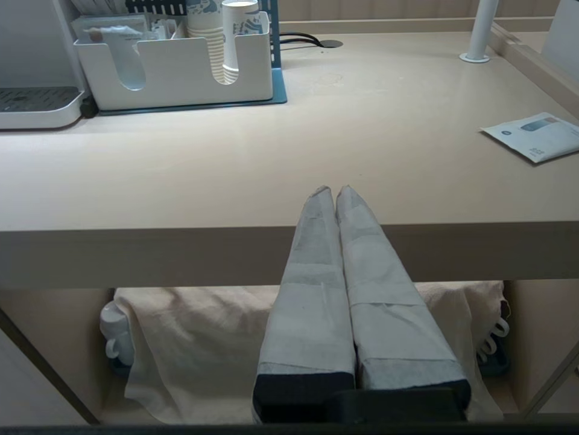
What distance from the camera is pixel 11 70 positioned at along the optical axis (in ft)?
2.070

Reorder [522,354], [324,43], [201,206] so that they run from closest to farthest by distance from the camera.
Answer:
1. [201,206]
2. [522,354]
3. [324,43]

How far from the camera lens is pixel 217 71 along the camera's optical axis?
61.3 cm

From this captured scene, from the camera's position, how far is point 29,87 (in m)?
0.646

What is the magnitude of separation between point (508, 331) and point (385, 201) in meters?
0.487

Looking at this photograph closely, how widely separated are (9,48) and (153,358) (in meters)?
0.561

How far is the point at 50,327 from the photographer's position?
0.624 meters

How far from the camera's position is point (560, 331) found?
1.987ft

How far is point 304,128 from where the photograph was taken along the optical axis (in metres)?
0.565

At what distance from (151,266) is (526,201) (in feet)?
1.386

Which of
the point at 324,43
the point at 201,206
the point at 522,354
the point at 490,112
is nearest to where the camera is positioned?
the point at 201,206

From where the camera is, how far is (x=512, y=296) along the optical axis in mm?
733

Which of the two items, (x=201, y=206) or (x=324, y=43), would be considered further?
(x=324, y=43)

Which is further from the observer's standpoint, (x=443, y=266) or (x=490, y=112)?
(x=490, y=112)

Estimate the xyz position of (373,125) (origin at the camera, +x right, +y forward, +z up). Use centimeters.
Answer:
(12.1, 56.5, 13.1)

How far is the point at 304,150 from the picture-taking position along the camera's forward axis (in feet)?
1.709

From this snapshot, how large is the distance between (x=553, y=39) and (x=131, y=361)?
3.153 ft

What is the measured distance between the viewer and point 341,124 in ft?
1.875

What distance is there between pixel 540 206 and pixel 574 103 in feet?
0.881

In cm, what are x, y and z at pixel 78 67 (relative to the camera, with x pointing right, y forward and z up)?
(-31.4, 60.0, 22.3)

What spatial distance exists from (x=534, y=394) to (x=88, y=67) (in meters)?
0.909

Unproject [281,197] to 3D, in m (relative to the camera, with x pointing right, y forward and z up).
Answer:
(-0.009, 0.444, 0.022)
